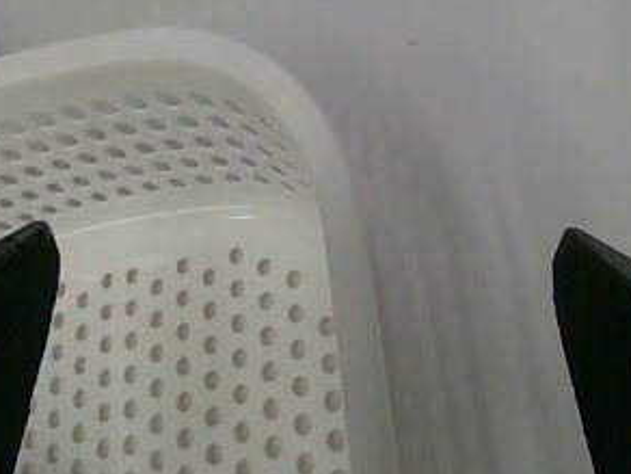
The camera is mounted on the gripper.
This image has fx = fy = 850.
Operator: Estimate the true distance between the spot at column 169, row 128 and the spot at column 463, row 31. (Unit: inches)
Robot: about 4.4 inches
Operator: Estimate the true distance between the spot at column 498, row 278 and the spot at column 387, row 208. (Unit: inches)
Robot: about 1.8 inches
Operator: Estimate the true distance between the spot at column 208, row 273 and the spot at column 433, row 284. (Unit: inches)
Robot: about 3.1 inches
Operator: how far away is the spot at column 387, row 208 from the camera in this shot
(Unit: inches)
Robot: about 11.3 inches
Operator: Quick one: depth of the spot at column 433, row 284 (inches)?
Robot: about 10.8 inches
Operator: Distance of the spot at column 498, row 278 from the lens (inches)?
Robot: about 10.5 inches
Operator: Give me the range from the camera to the spot at column 463, row 31. (Unit: inches)
Robot: about 11.7 inches
